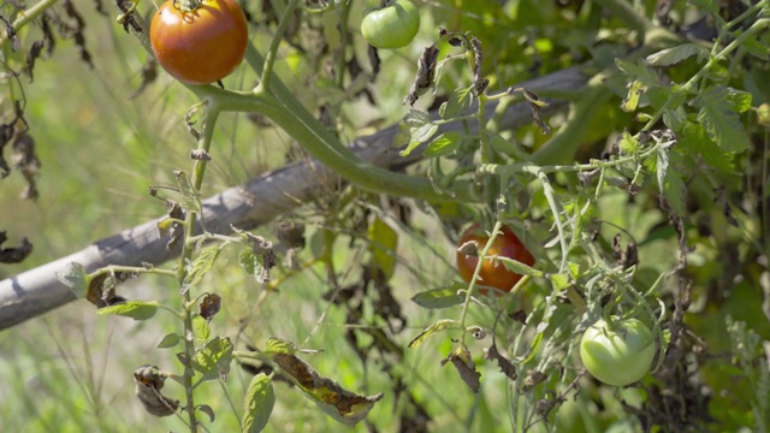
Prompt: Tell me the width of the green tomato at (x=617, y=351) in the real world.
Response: 52 mm

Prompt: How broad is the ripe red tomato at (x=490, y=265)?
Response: 63 mm

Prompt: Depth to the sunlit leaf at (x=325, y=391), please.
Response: 1172 mm

